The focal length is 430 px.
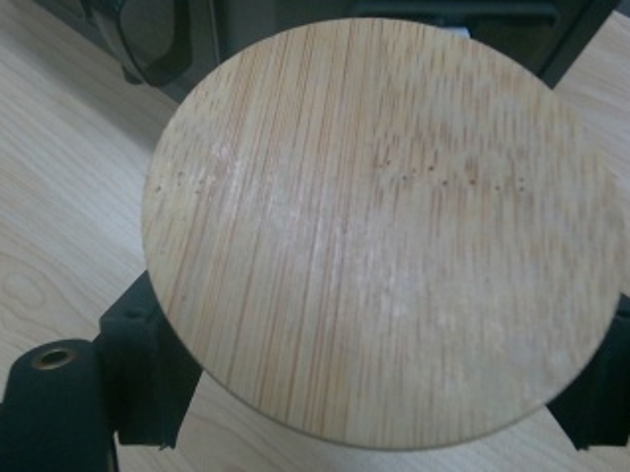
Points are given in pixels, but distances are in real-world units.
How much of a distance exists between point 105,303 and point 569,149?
0.206 meters

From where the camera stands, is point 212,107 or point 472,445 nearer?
point 212,107

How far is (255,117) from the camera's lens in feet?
0.213

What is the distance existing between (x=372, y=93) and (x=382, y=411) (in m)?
0.045

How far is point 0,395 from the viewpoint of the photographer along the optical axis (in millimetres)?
185

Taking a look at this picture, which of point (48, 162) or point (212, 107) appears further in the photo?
point (48, 162)

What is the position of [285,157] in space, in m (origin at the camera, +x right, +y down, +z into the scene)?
(-0.004, -0.011, 0.062)

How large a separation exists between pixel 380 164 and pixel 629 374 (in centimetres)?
5.2

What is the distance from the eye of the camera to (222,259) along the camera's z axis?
0.187ft

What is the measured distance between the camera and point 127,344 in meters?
0.066

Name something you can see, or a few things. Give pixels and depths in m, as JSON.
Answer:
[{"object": "lid", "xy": [382, 230], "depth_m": 0.057}, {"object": "tray", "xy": [494, 18], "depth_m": 0.158}]

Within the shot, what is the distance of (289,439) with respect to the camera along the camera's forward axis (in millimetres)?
189

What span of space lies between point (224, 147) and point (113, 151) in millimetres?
214

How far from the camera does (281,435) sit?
189 millimetres

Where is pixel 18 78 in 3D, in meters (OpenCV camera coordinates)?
(-0.184, -0.098, 0.266)

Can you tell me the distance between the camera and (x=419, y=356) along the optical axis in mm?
51

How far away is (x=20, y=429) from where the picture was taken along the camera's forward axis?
0.050 meters

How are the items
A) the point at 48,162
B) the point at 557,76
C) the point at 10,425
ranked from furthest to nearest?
the point at 48,162 > the point at 557,76 > the point at 10,425
